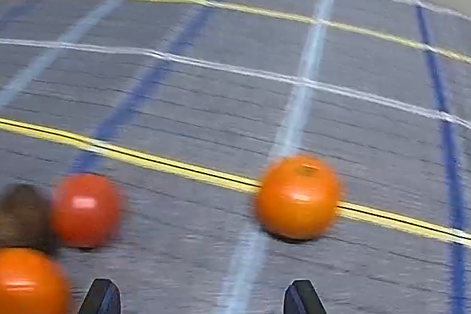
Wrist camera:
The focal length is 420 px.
[request] Which lies at the greater depth: the blue checked cloth or the red tomato?
[reply] the blue checked cloth
[request] how far away is the brown fruit from the camera in this shot
Round it.
[reply] 17 cm
[request] What's the red tomato's width? Round it.
[reply] 3 cm
